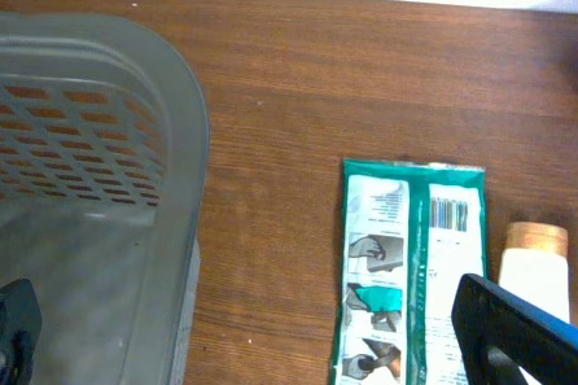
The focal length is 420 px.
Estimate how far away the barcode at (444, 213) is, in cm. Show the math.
Actual size ≈ 3.5 cm
Endpoints: (430, 212), (466, 216)
Apparent size = √((466 - 430)² + (216 - 212)²) = 36 px
Distance = focal length · actual size / apparent size = 420 · 3.5 / 36 = 40.8 cm
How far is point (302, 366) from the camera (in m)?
0.393
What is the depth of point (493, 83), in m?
0.493
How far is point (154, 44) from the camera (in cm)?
19.0
